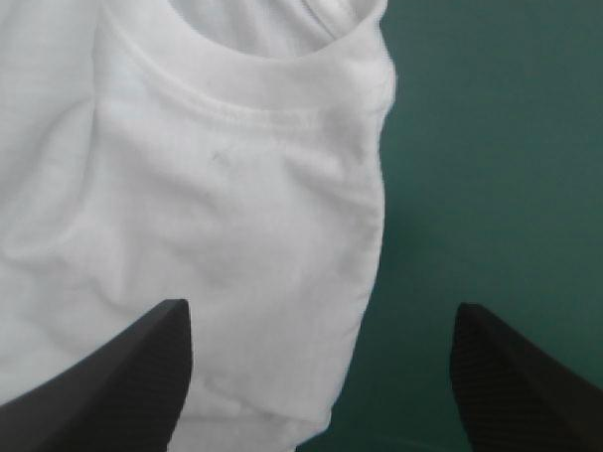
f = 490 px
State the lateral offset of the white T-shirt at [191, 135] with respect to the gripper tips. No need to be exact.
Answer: 5 cm to the left
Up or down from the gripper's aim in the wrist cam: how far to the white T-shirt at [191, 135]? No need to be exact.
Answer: 3 cm up
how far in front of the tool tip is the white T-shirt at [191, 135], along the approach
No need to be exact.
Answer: 8 cm
